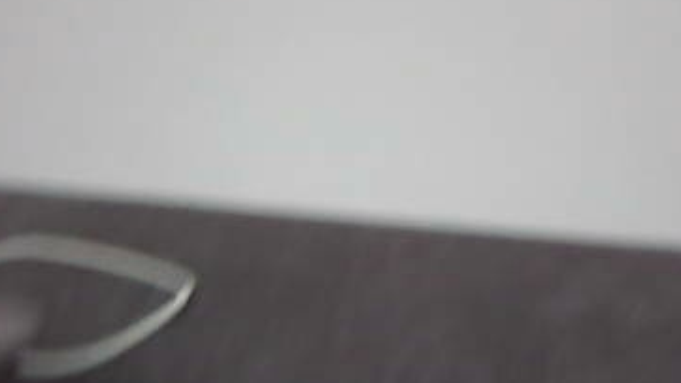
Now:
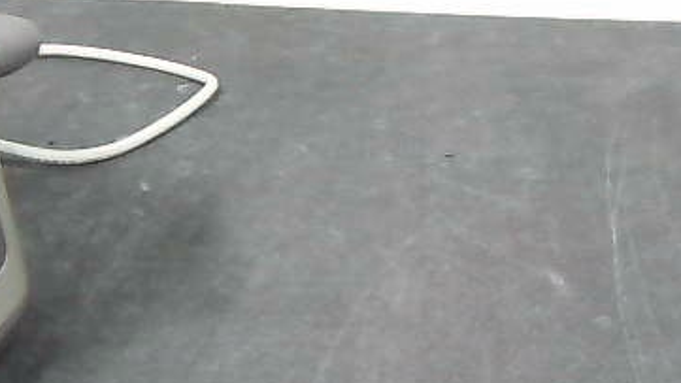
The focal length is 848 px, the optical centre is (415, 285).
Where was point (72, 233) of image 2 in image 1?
out of view
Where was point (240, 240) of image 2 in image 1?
out of view
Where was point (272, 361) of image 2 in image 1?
out of view
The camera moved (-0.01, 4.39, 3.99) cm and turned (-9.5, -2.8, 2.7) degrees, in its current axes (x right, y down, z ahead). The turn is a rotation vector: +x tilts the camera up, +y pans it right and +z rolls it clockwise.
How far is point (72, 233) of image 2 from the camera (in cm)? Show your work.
Match in image 1: out of view, so can't triangulate
Depth by eye ~ 39.9 cm
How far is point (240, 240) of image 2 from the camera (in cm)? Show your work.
Match in image 1: out of view, so can't triangulate
Depth by eye ~ 40.1 cm
